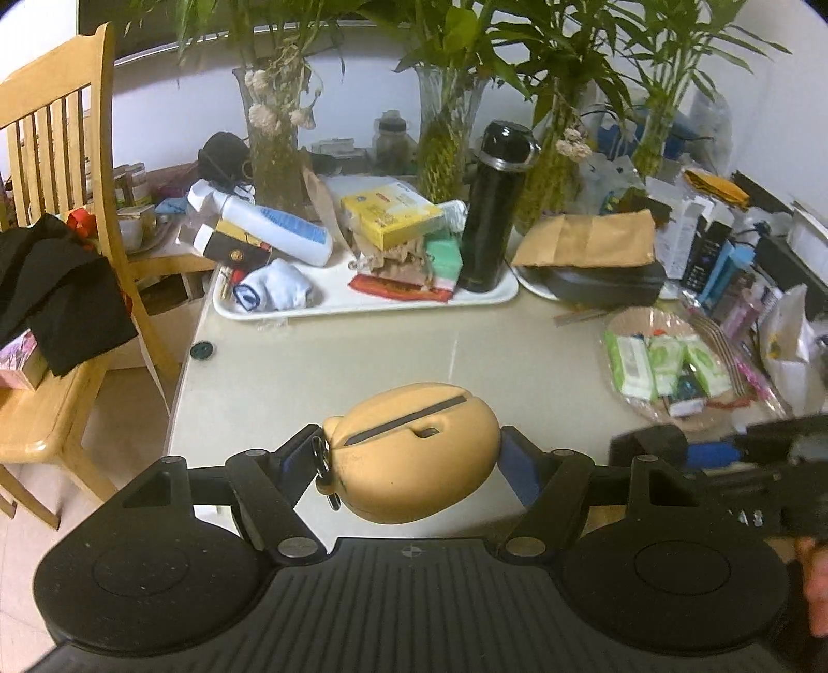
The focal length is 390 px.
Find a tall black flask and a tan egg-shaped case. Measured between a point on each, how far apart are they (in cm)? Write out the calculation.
Tall black flask: at (510, 150), depth ≈ 39.1 cm
Tan egg-shaped case: at (409, 452), depth ≈ 12.2 cm
Gap in the image plane ≈ 28.1 cm
Depth gap = 39.1 − 12.2 = 26.9 cm
Straight-line distance = √(gap in the image plane² + depth gap²) = √(28.1² + 26.9²) = 38.9 cm
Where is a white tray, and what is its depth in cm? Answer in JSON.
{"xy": [331, 281], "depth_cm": 52.4}
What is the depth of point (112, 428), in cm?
76.7
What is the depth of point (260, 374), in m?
0.405
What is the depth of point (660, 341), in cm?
45.2
